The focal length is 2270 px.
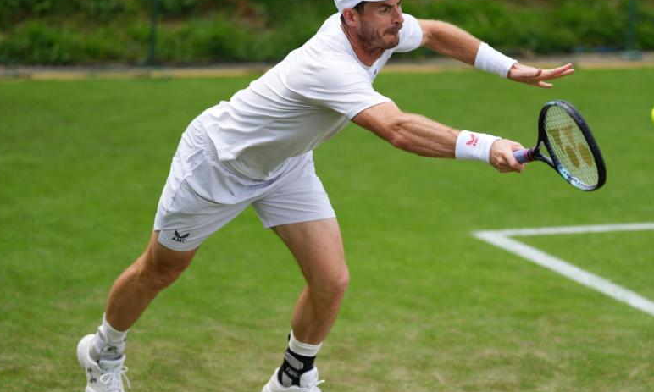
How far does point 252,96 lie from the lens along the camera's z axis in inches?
413

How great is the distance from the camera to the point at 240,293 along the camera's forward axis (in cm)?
1489

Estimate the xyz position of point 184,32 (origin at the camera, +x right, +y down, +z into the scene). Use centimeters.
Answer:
(-193, -221, 3064)

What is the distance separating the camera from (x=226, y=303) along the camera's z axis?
14.5 metres

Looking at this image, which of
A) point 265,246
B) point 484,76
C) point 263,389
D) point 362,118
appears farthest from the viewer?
point 484,76

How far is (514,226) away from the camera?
17880 millimetres

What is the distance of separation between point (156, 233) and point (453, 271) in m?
5.13

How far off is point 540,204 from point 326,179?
2195mm

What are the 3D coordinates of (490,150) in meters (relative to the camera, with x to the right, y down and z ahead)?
(0.64, -0.18, 8.85)

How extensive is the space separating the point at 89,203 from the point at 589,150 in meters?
9.63

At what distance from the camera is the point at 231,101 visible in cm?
1087

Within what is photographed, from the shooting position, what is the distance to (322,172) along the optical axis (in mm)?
20673

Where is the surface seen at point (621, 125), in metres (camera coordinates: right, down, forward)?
(3.17, -0.76, 24.35)

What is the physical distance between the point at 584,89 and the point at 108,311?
56.3 ft

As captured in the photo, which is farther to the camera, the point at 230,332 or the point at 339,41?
the point at 230,332

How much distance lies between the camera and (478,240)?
56.5 ft

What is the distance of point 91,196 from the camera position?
1878cm

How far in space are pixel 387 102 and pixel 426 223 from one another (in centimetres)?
861

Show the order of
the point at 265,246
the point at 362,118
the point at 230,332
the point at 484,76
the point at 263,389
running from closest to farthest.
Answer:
the point at 362,118 < the point at 263,389 < the point at 230,332 < the point at 265,246 < the point at 484,76

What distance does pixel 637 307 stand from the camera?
1452cm

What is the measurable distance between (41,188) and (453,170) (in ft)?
13.5

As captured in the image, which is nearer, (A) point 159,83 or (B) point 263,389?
(B) point 263,389

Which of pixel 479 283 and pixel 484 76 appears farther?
pixel 484 76
